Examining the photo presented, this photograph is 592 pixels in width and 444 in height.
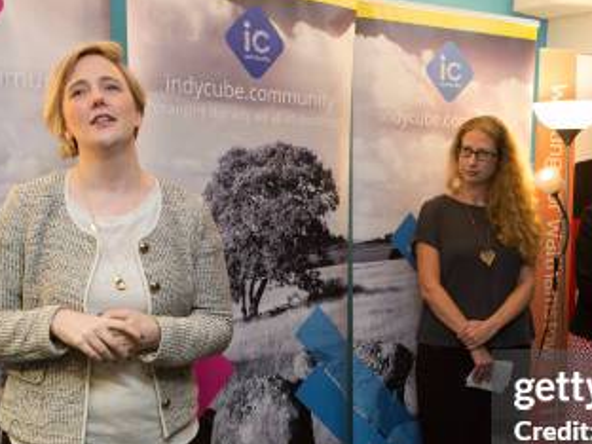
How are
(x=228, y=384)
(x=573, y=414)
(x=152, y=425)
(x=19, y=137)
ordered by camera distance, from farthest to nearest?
(x=573, y=414)
(x=228, y=384)
(x=19, y=137)
(x=152, y=425)

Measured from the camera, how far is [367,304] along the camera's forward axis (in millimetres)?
2847

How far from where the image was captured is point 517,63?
3185mm

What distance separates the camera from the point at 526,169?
9.08 ft

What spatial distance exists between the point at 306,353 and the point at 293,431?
281mm

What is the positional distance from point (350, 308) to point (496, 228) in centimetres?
63

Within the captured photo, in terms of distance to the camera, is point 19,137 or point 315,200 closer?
point 19,137

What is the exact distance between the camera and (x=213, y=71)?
7.90ft

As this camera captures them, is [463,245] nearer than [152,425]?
No

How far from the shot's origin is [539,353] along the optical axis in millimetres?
3315

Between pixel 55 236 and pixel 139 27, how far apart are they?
862 mm

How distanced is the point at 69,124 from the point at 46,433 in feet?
2.17

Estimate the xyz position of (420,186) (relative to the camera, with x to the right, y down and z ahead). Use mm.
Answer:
(496, -140, 2972)

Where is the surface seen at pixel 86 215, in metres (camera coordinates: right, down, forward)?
(-0.44, -0.01, 1.69)

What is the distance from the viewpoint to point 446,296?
8.64 ft

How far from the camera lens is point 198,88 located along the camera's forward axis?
7.82ft

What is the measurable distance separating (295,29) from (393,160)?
64cm

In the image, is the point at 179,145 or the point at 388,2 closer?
the point at 179,145

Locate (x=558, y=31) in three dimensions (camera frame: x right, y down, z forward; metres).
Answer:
(1.66, -1.20, 4.67)

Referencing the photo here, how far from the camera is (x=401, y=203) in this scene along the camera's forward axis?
2926 mm

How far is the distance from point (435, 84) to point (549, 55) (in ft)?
4.18

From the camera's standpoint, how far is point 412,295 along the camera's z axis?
9.68 ft

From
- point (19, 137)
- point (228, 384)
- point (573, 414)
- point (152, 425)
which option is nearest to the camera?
point (152, 425)
